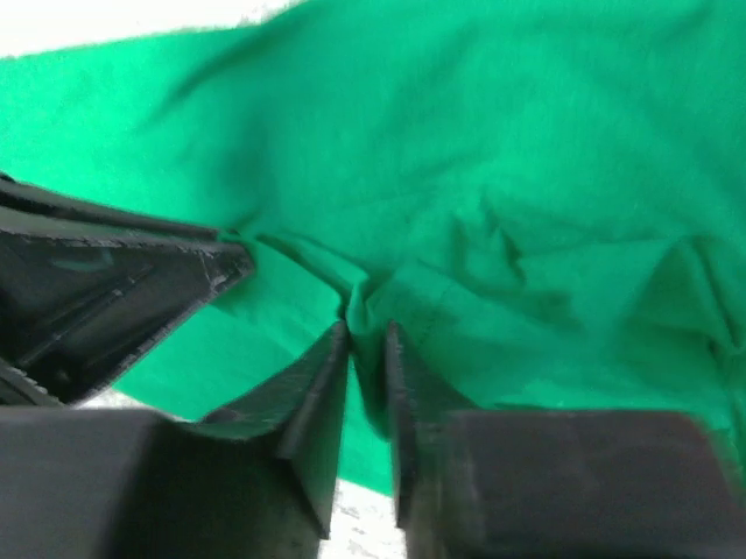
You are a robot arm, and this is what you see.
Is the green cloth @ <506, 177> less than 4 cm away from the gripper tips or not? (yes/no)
No
